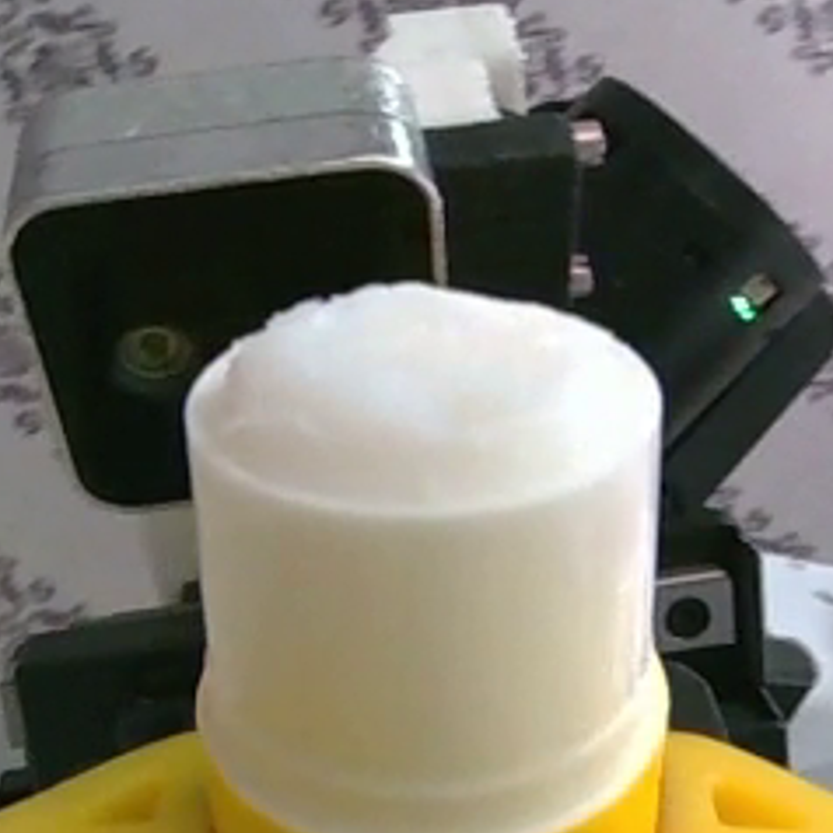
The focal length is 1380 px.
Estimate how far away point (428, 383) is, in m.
0.066
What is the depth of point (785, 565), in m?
0.361
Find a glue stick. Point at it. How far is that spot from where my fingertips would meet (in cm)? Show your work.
Where the fingertips would meet: at (436, 822), depth ≈ 9.4 cm
Glue stick: at (421, 463), depth ≈ 6.2 cm
Forward = object depth - fingertip depth = 6.2 - 9.4 = -3.2 cm
Right of the fingertips ≈ -0.1 cm
Down from the fingertips ≈ -2.8 cm
Total distance = sqrt(forward^2 + right^2 + down^2) = sqrt((-3.2)^2 + (-0.1)^2 + (-2.8)^2) = 4.3 cm
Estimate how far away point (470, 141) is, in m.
0.142
